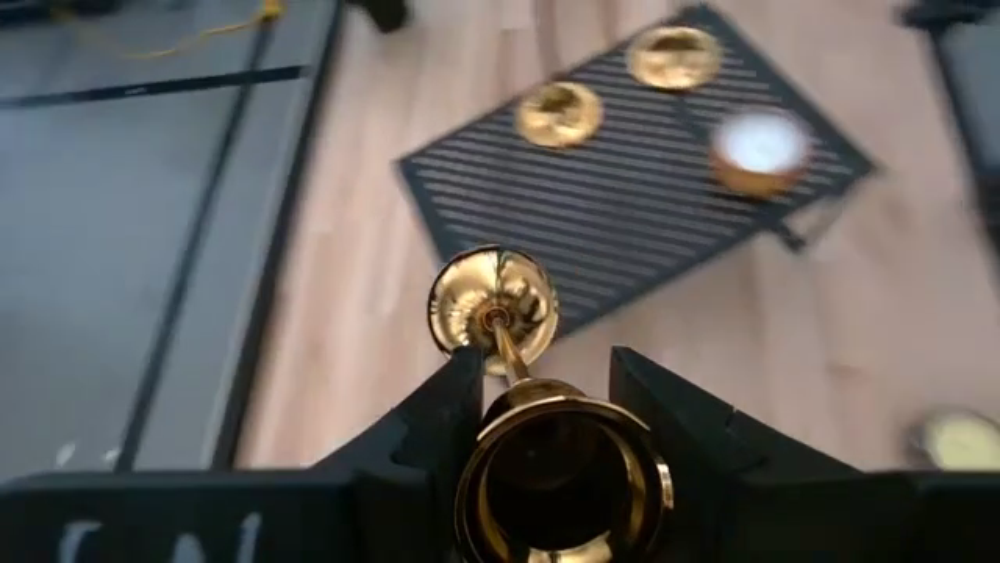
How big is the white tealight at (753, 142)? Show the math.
Actual size ≈ 5.7 cm
Edges: (719, 142), (807, 142)
Apparent size = 807 - 719 = 88 px
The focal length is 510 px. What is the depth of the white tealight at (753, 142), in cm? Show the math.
Distance = focal length · actual size / apparent size = 510 · 5.7 / 88 = 33.0 cm
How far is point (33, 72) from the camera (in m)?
2.40
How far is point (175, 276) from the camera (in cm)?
174.6
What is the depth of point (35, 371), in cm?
169.4
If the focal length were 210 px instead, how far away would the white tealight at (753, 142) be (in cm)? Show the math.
Distance = focal length · actual size / apparent size = 210 · 5.7 / 88 = 13.6 cm
